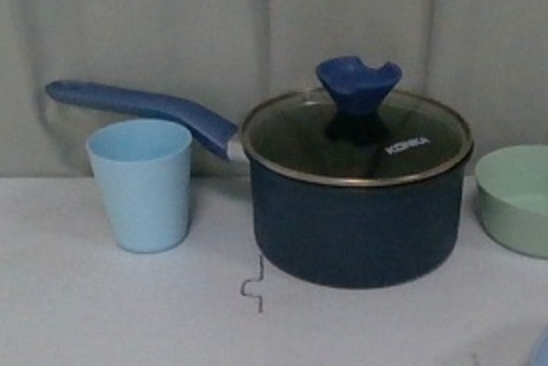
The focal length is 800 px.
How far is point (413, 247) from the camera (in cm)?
55.9
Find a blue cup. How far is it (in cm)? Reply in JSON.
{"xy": [121, 167], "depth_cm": 55.3}
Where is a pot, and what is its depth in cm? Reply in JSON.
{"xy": [329, 199], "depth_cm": 52.6}
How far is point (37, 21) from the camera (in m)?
0.617
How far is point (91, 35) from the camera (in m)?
0.616
